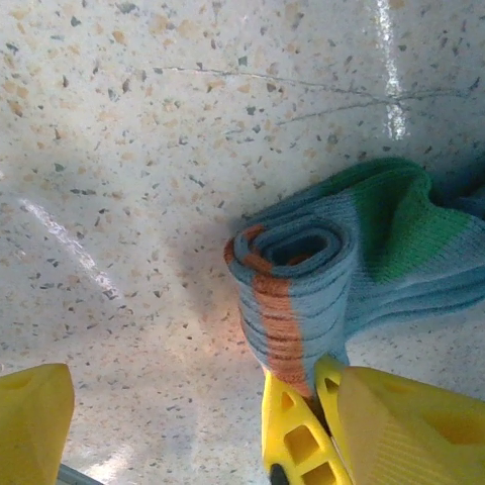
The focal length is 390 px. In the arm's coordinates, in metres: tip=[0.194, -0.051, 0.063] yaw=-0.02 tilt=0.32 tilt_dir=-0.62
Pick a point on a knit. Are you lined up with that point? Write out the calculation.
Knit: pixel (301, 282)
Where the gripper would land: (163, 246)
Offset right in the image ≈ 0.035 m
Offset up in the image ≈ 0.006 m (measured in the arm's xy plane; from this camera angle, the point appears below the landing spot)
Image right, in the arm's axes = (cos(yaw), sin(yaw)) = (cos(-0.02), sin(-0.02)) = (1.000, -0.020)
Image up, in the arm's axes = (-sin(yaw), cos(yaw)) = (0.020, 1.000)
Move = offset right × image right + offset up × image up = 0.035 × (1.000, -0.020) + 0.006 × (0.020, 1.000) = (0.035, 0.005) m
Goal = tip + move = (0.194, -0.051) + (0.035, 0.005) = (0.229, -0.046) m
Length of the move = √(0.035² + 0.005²) = 0.035 m
Lined up (within 0.02 m)? 0.035 ≥ 0.02, so no
